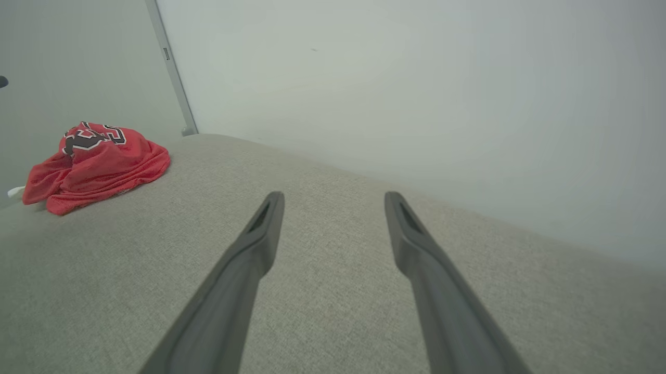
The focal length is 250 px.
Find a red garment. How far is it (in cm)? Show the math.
Pixel: (107, 160)
Endpoints: (76, 126), (103, 199)
Apparent size = sqrt((103 - 76)^2 + (199 - 126)^2) = 78 px
True size: about 11.2 cm
Depth = focal length * true size / apparent size = 250 * 11.2 / 78 = 35.9 cm
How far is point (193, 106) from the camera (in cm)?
92.6
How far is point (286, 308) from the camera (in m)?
0.209
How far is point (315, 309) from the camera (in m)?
0.207
